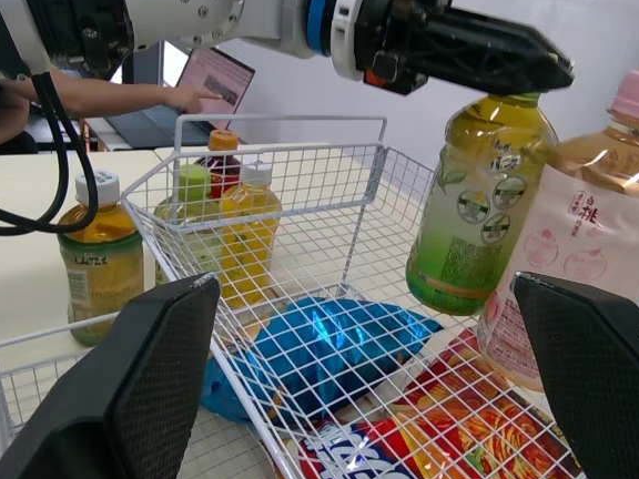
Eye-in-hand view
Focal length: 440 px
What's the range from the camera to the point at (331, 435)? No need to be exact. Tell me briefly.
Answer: Somewhere near 28 cm.
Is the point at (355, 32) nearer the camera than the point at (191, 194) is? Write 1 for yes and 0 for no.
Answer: 1
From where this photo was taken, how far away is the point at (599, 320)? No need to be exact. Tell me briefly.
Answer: I'd estimate 7 cm.
